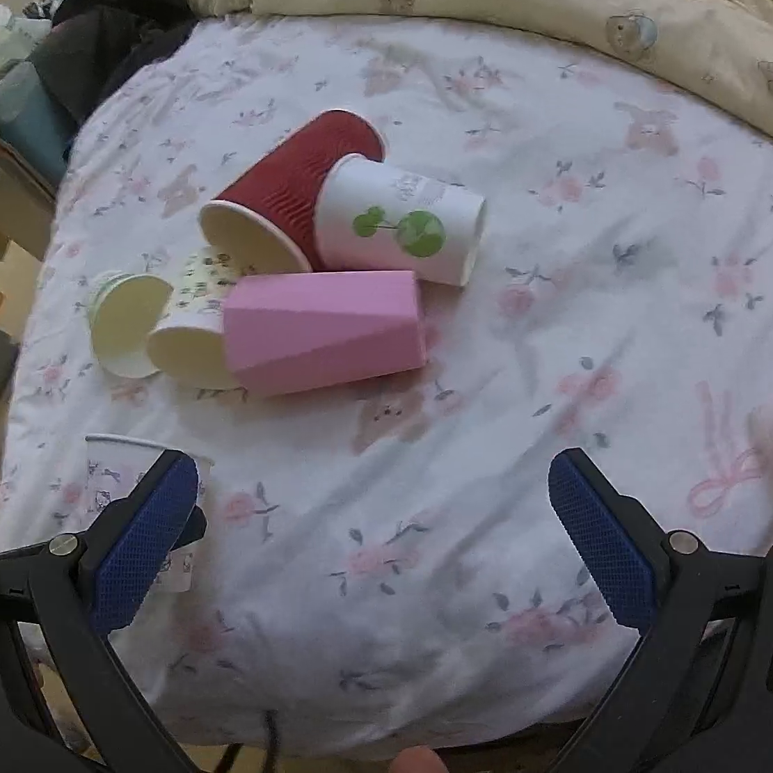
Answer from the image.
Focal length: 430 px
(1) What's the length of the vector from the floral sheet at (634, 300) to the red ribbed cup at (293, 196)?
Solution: 19.6 cm
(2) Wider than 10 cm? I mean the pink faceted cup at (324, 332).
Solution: nope
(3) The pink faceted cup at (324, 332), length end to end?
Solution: 9.8 cm
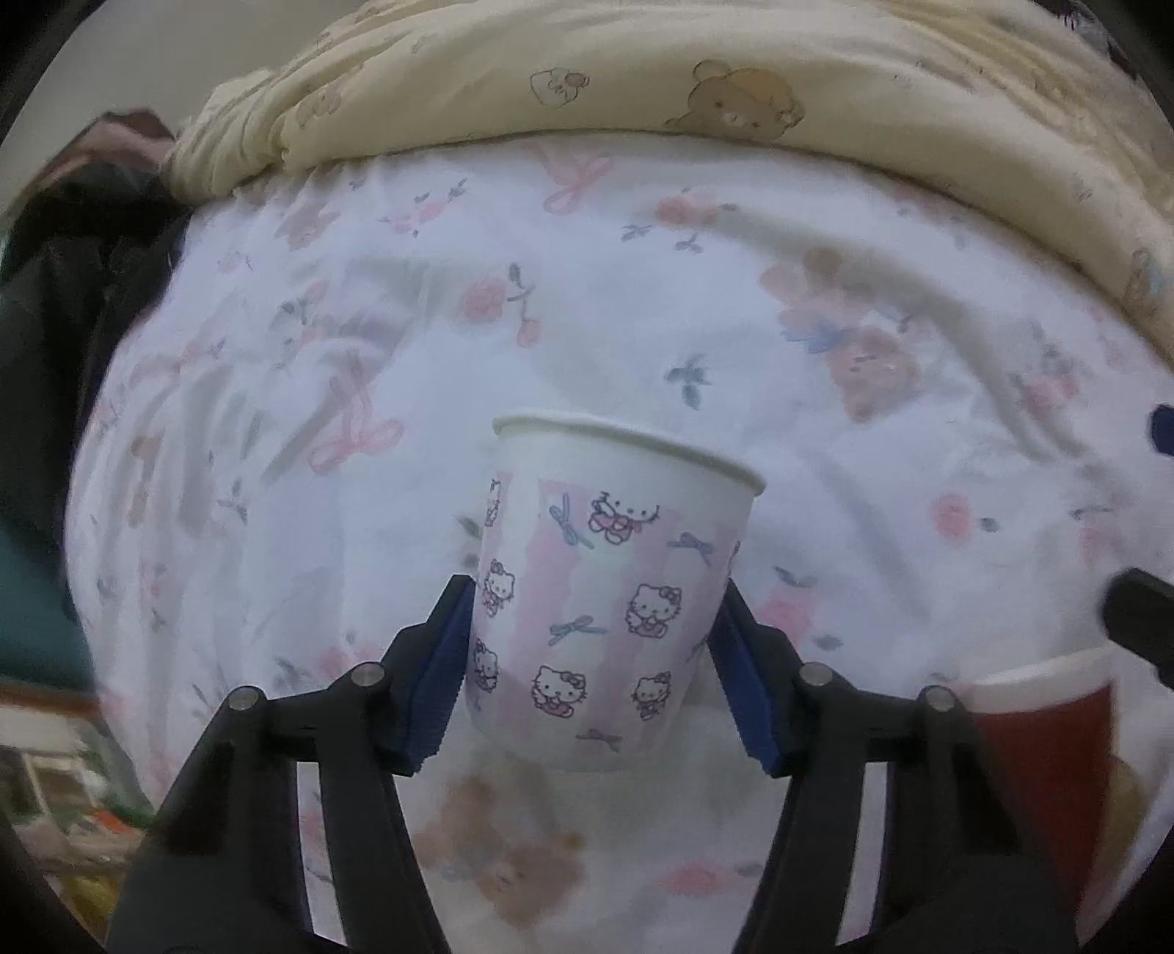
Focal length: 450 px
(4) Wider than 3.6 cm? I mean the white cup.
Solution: yep
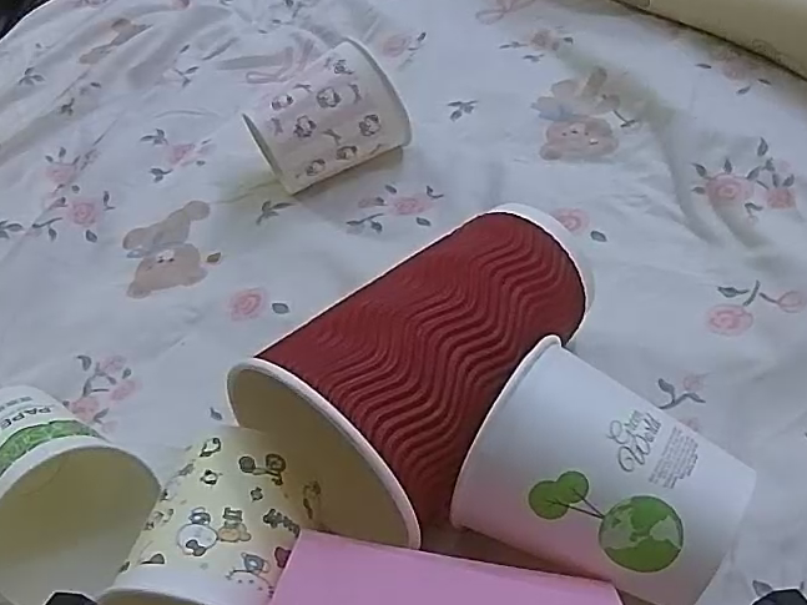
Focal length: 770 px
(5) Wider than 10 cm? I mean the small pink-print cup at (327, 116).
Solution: nope
